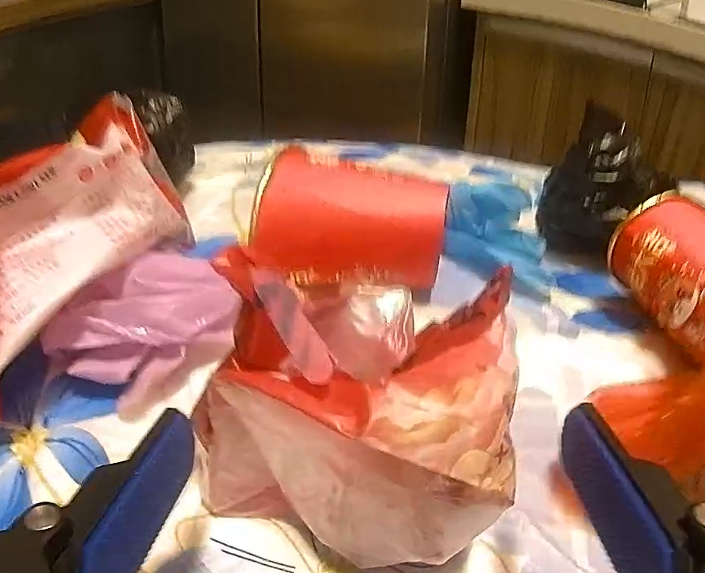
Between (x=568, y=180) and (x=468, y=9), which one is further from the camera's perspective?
(x=468, y=9)

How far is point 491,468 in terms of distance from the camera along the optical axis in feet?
0.357

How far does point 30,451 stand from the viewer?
0.484 feet

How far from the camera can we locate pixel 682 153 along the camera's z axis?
680mm

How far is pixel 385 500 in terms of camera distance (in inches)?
4.35

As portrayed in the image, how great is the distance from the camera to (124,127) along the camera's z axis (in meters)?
0.200

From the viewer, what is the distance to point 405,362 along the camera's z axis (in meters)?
0.119

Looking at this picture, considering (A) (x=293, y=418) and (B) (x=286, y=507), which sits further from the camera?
(B) (x=286, y=507)

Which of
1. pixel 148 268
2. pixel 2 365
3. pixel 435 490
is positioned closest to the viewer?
pixel 435 490

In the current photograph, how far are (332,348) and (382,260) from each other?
0.103m

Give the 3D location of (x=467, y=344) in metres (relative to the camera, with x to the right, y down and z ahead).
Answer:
(0.029, 0.015, 0.123)

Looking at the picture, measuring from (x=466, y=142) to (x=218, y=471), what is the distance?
0.883 metres

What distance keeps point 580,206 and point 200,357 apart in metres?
0.207

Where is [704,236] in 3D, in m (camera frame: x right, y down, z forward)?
(0.158, -0.022, 0.182)

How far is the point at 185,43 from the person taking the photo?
1.001m

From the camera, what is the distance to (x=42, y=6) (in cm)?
79.5

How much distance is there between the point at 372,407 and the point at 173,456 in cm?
4.7

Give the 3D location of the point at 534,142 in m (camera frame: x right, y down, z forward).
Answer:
(0.328, -0.262, 0.834)

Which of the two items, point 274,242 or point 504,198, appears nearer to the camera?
point 274,242

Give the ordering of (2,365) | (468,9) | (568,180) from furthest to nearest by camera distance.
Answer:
1. (468,9)
2. (568,180)
3. (2,365)

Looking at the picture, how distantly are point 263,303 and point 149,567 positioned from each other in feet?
0.292

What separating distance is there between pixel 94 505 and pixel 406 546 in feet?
0.253

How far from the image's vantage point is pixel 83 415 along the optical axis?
0.165 meters
